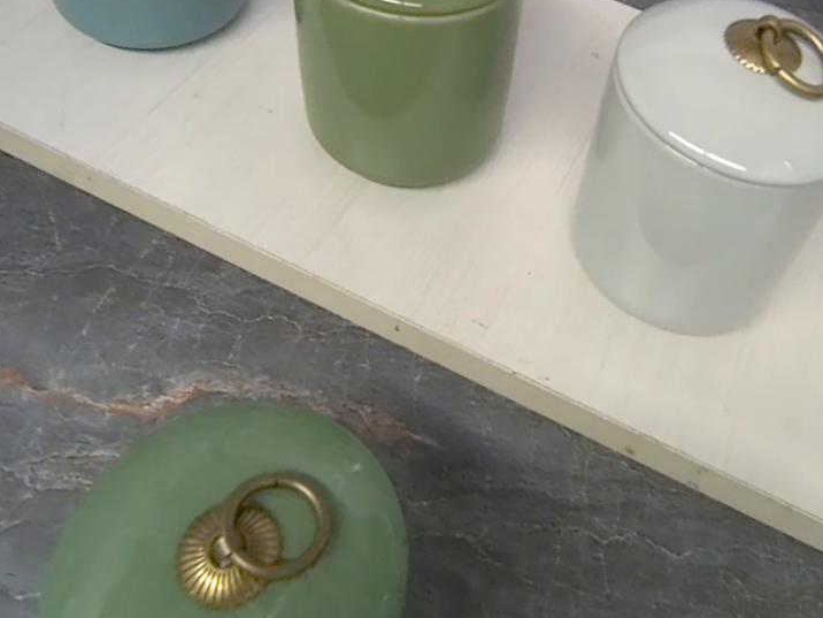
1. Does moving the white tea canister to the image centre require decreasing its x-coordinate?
Yes
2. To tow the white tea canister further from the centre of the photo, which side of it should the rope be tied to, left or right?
Right
